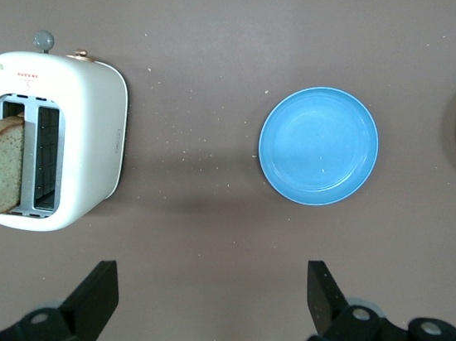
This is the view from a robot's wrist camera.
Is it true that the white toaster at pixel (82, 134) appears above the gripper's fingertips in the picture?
Yes.
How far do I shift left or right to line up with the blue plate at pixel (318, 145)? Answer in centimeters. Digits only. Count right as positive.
15.3
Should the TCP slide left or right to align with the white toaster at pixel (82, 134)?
left
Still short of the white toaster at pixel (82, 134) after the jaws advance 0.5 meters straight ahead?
No.
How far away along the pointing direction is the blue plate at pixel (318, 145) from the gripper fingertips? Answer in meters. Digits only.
0.386
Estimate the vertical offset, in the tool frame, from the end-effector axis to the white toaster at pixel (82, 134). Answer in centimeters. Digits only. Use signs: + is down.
-5.6
